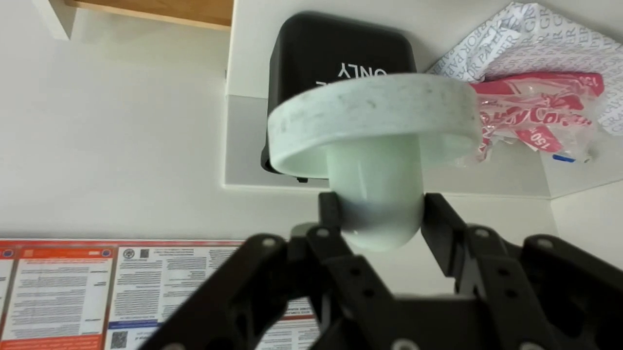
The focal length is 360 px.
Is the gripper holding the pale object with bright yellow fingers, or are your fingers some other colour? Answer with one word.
Black
I need to know which of point [484, 73] and the spot at [375, 110] is farther from the camera. Tell me briefly.
Point [484, 73] is further.
please estimate depth for point [384, 18]
Use cm. Tell me briefly.
I'd estimate 43.7 centimetres.
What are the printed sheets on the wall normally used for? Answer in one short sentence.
They are normally used to display notices or information for people to read.
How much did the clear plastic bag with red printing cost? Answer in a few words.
Can't tell from the photo.
